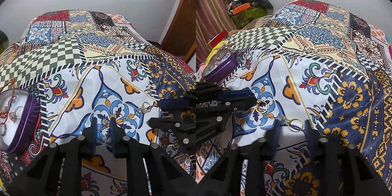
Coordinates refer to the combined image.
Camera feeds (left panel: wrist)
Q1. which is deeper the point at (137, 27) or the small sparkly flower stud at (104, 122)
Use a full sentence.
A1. Between the point at (137, 27) and the small sparkly flower stud at (104, 122), the more distant from the lens is the point at (137, 27).

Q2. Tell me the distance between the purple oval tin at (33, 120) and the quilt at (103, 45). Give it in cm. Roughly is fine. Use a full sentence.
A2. Between the purple oval tin at (33, 120) and the quilt at (103, 45), the distance is 21 cm.

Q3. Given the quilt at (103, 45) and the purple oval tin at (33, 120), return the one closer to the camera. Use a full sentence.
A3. Checking the quilt at (103, 45) against the purple oval tin at (33, 120), the one with less depth is the purple oval tin.

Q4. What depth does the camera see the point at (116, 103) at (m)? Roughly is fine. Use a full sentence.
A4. Relative to the camera, the point at (116, 103) sits at a depth of 0.14 m.

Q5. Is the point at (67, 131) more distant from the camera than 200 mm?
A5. no

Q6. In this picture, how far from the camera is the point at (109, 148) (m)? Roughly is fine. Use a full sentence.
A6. The range from the camera to the point at (109, 148) is 0.10 m.

